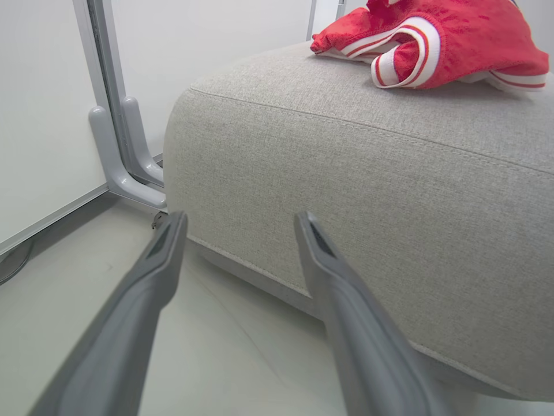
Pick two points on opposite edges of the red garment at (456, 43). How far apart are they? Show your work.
Physical size ≈ 21.8 cm
Opposite edges: (313, 42), (534, 45)
Size in the image = √((534 - 313)² + (45 - 42)²) = 221 px
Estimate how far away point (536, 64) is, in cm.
23.1
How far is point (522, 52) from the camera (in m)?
0.228
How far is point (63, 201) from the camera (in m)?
0.541
